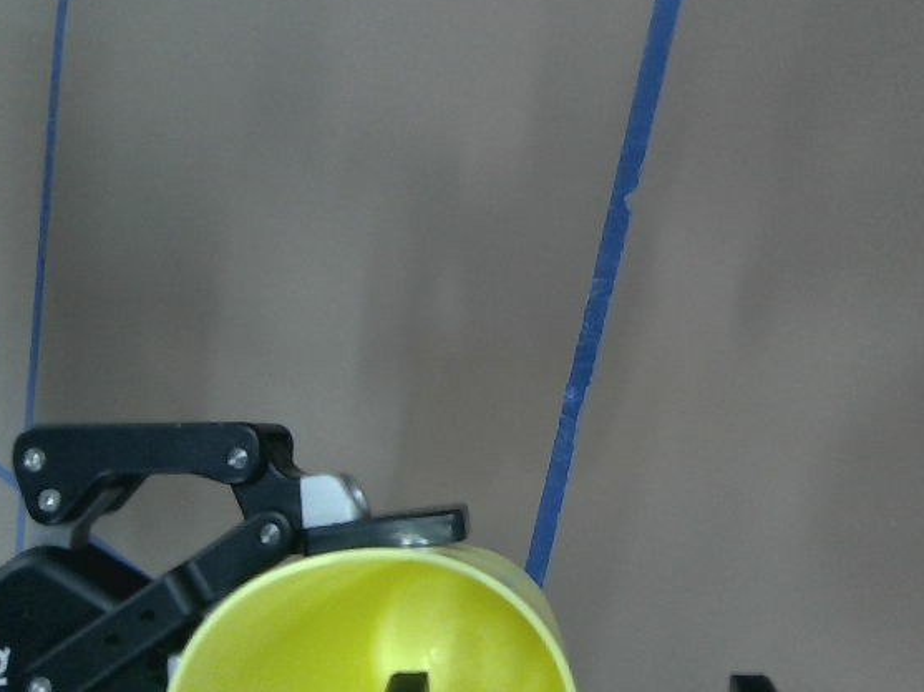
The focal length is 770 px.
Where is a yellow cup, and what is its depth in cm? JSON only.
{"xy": [337, 621], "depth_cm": 19.2}
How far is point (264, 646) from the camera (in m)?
0.175
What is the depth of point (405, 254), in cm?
35.1
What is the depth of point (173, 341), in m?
0.445
